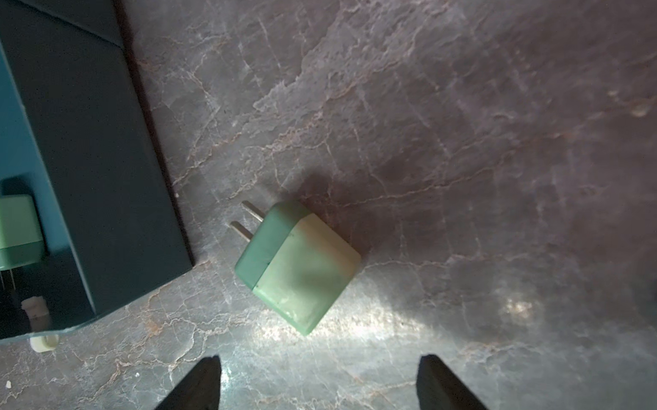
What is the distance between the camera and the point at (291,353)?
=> Around 0.157 metres.
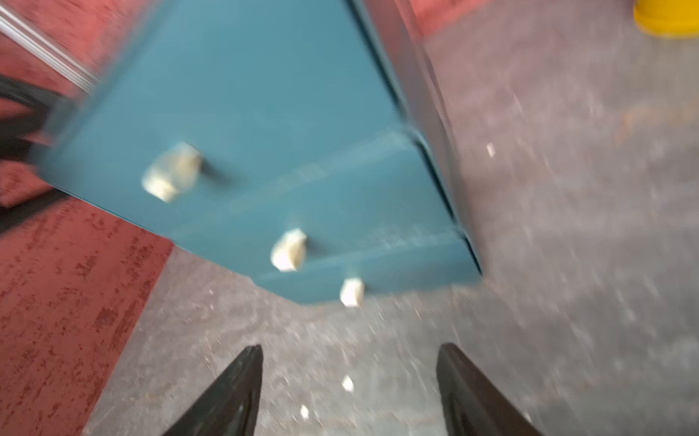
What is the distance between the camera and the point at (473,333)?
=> Around 0.185 metres.
